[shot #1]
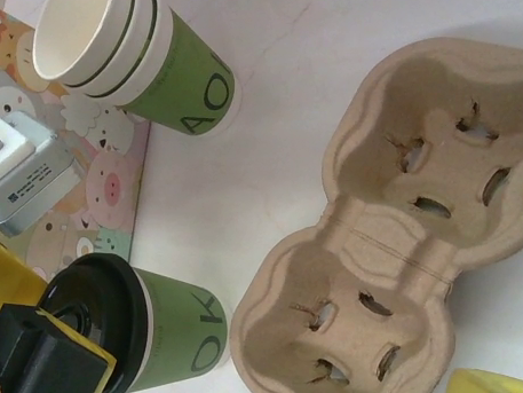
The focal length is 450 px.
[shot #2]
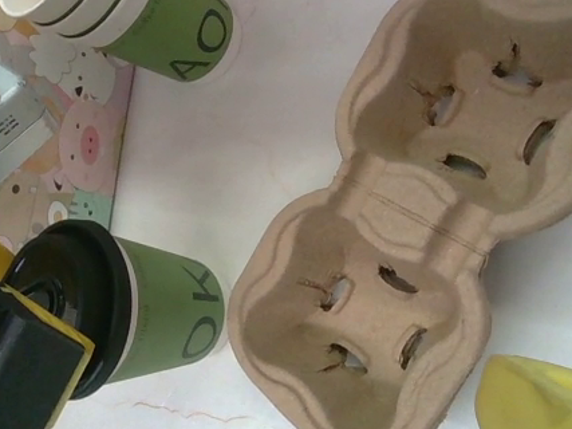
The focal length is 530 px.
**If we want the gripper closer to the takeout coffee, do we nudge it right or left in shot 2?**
left

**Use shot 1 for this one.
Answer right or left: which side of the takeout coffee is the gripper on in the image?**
right

